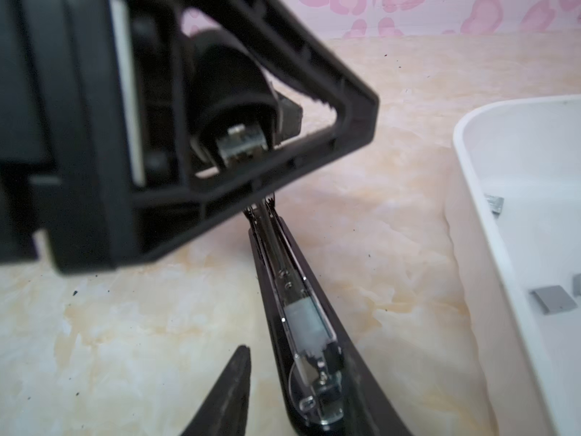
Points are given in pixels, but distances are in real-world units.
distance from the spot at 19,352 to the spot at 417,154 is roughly 14.5 in
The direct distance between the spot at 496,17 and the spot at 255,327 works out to 23.9 in.
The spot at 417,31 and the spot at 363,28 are 4.2 in apart.
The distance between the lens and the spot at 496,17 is 16.6 in.
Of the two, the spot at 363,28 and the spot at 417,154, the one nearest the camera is the spot at 417,154.
